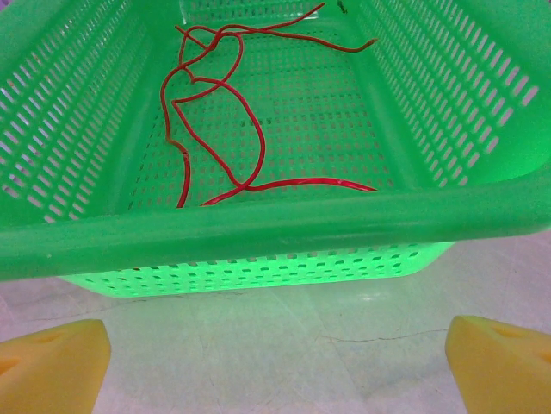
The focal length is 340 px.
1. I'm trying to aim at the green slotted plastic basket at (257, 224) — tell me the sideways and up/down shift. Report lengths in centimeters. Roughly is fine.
0 centimeters left, 3 centimeters up
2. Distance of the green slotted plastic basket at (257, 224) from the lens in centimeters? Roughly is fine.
8 centimeters
